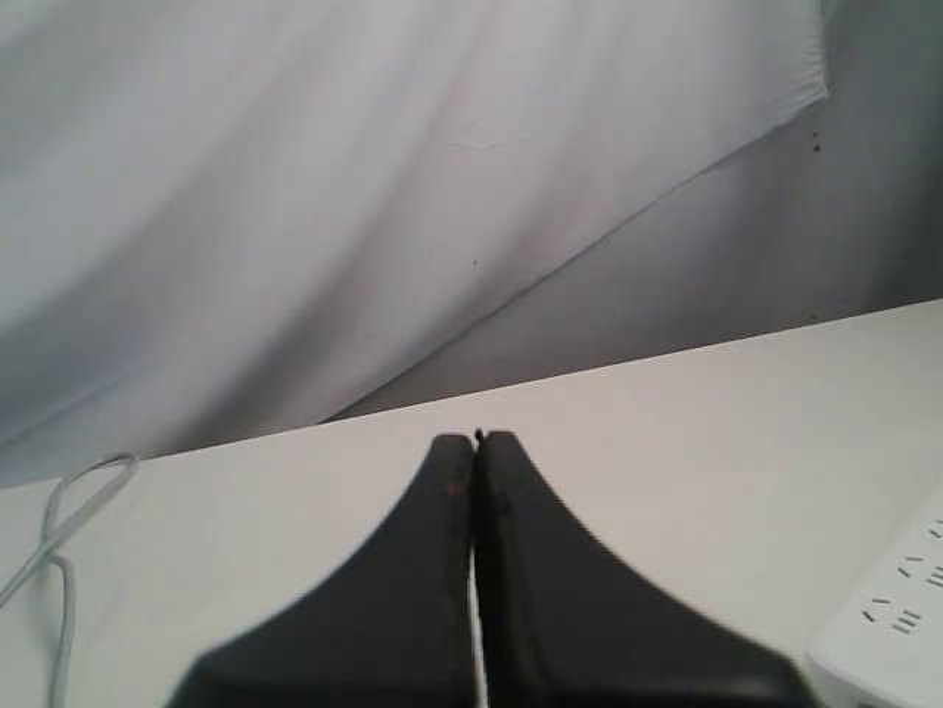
The forward offset of the power strip at 892,636 from the gripper's fingertips along the gripper's pointing direction is 170 mm.
Relative to the jaws, the side-to-side position of the power strip at 892,636 is 197 mm right.
The up/down offset of the power strip at 892,636 from the tool axis, in the gripper's own frame, is 188 mm down.
